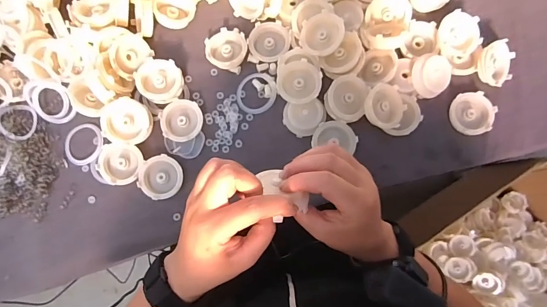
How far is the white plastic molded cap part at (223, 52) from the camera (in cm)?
45.8
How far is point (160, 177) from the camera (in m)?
0.429
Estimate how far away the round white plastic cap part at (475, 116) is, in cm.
44.4
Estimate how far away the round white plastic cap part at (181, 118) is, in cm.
44.9
